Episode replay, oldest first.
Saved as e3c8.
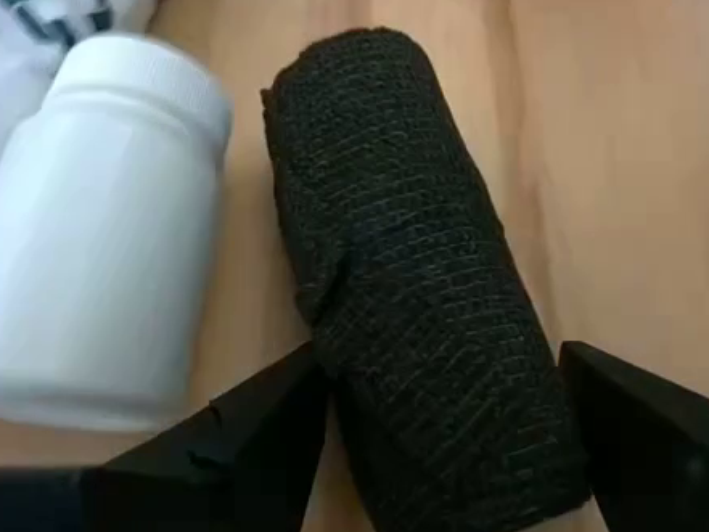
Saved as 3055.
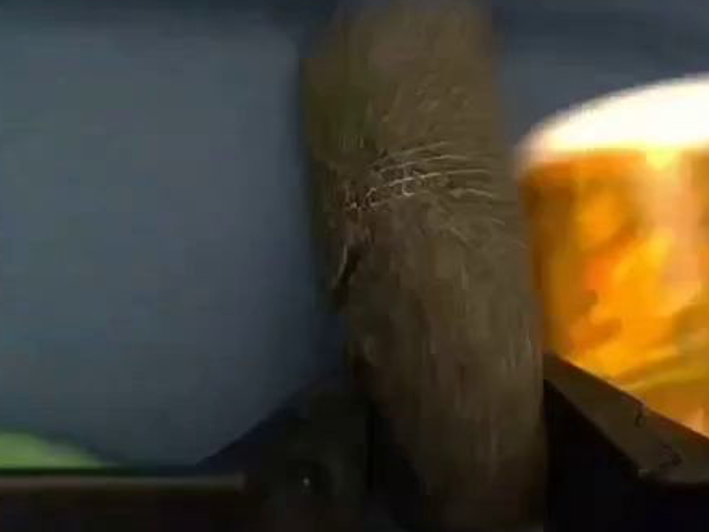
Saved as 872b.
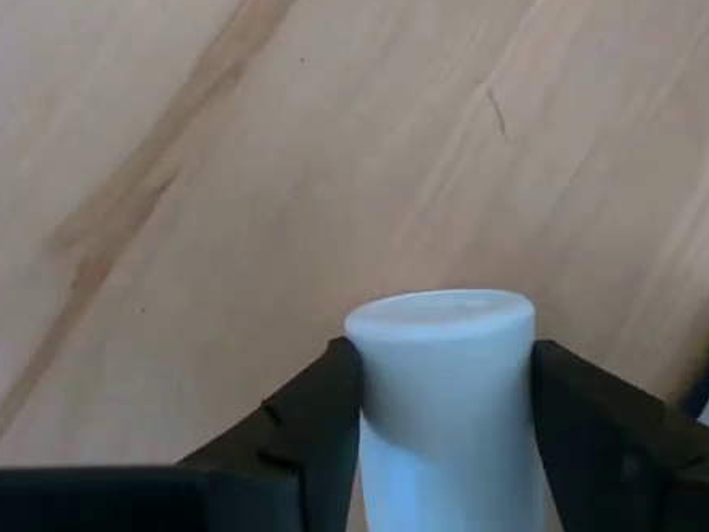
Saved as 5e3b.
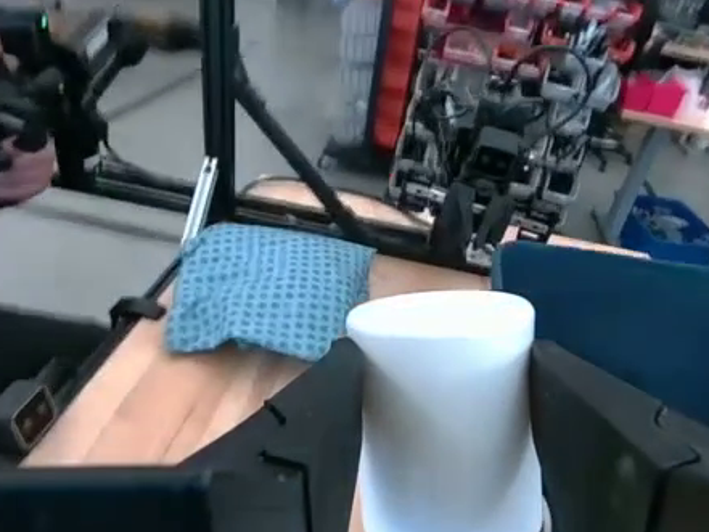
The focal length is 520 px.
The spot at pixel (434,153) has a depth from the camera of 570 mm.
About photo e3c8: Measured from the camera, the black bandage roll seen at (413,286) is 84 mm away.
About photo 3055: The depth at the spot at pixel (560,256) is 100 mm.
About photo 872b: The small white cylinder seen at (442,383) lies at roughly 93 mm from the camera.
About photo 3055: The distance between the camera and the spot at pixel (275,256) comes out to 114 mm.
